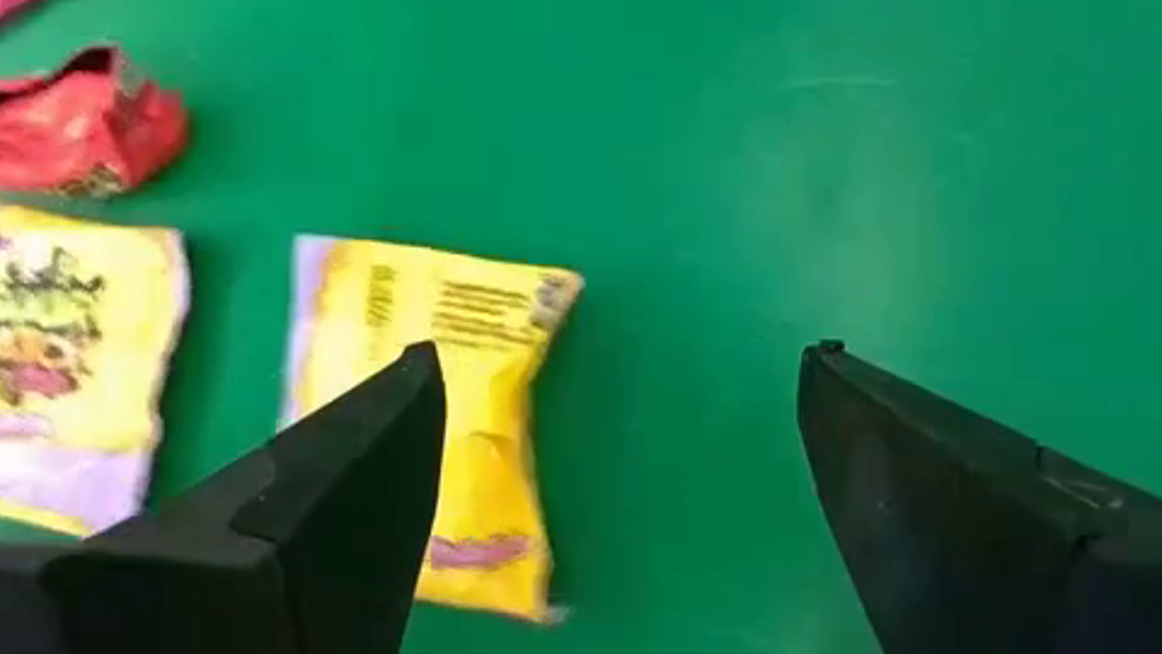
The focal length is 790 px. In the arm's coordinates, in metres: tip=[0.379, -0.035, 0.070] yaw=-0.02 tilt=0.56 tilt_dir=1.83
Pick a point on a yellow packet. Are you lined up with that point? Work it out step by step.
Yellow packet: pixel (485, 420)
Going straight down, the gripper lands at: (655, 383)
Offset right in the picture: about -0.037 m
Offset up in the picture: about -0.008 m
Picture right, in the arm's axes = (cos(yaw), sin(yaw)) = (cos(-0.02), sin(-0.02)) = (1.000, -0.020)
Picture up, in the arm's axes = (-sin(yaw), cos(yaw)) = (0.020, 1.000)
Move = offset right * picture right + offset up * picture up = -0.037 * (1.000, -0.020) + (-0.008) * (0.020, 1.000) = (-0.037, -0.007) m
Target = tip + move = (0.379, -0.035) + (-0.037, -0.007) = (0.342, -0.042) m
Distance to move = sqrt((-0.037)^2 + (-0.007)^2) = 0.038 m
Lined up (within 0.02 m)? 0.038 >= 0.02, so no
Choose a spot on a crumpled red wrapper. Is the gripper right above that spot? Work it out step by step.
Crumpled red wrapper: pixel (47, 132)
Going straight down, the gripper lands at: (655, 383)
Offset right in the picture: about -0.156 m
Offset up in the picture: about 0.066 m
Picture right, in the arm's axes = (cos(yaw), sin(yaw)) = (cos(-0.02), sin(-0.02)) = (1.000, -0.020)
Picture up, in the arm's axes = (-sin(yaw), cos(yaw)) = (0.020, 1.000)
Move = offset right * picture right + offset up * picture up = -0.156 * (1.000, -0.020) + 0.066 * (0.020, 1.000) = (-0.155, 0.069) m
Target = tip + move = (0.379, -0.035) + (-0.155, 0.069) = (0.224, 0.034) m
Distance to move = sqrt((-0.155)^2 + 0.069^2) = 0.170 m
Lined up (within 0.02 m)? 0.170 >= 0.02, so no
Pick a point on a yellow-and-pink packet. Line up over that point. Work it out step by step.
Yellow-and-pink packet: pixel (35, 362)
Going straight down, the gripper lands at: (655, 383)
Offset right in the picture: about -0.160 m
Offset up in the picture: about 0.006 m
Picture right, in the arm's axes = (cos(yaw), sin(yaw)) = (cos(-0.02), sin(-0.02)) = (1.000, -0.020)
Picture up, in the arm's axes = (-sin(yaw), cos(yaw)) = (0.020, 1.000)
Move = offset right * picture right + offset up * picture up = -0.160 * (1.000, -0.020) + 0.006 * (0.020, 1.000) = (-0.160, 0.009) m
Target = tip + move = (0.379, -0.035) + (-0.160, 0.009) = (0.219, -0.026) m
Distance to move = sqrt((-0.160)^2 + 0.009^2) = 0.160 m
Lined up to begin with (within 0.02 m)? 0.160 >= 0.02, so no
